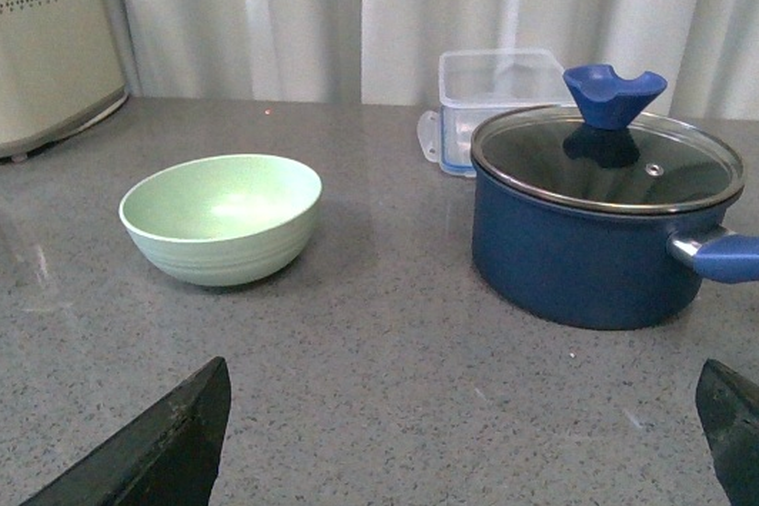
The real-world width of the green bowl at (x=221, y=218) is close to 0.120m.
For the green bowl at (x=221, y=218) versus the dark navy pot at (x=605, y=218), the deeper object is the green bowl.
